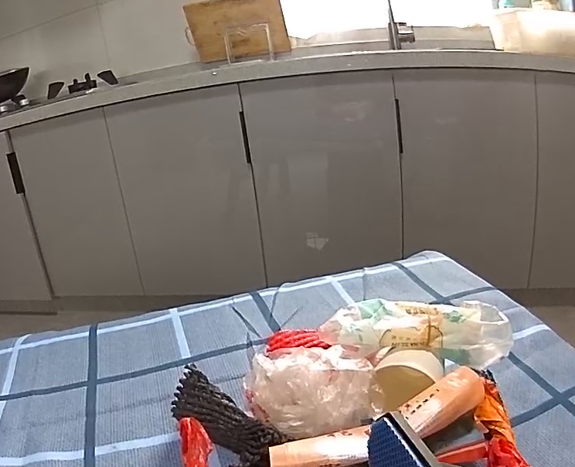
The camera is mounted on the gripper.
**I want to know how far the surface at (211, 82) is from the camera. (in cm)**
The surface at (211, 82) sits about 128.7 centimeters away.

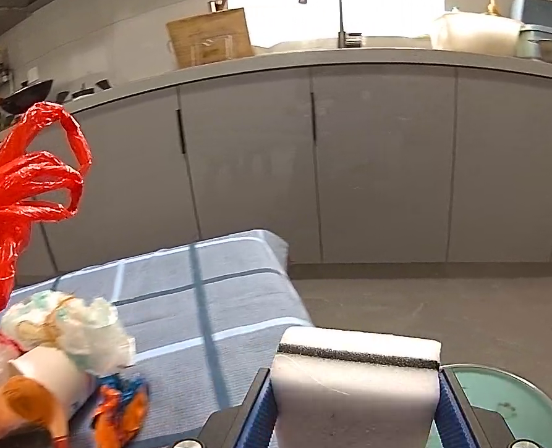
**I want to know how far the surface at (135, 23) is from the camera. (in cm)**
The surface at (135, 23) sits about 164.0 centimeters away.

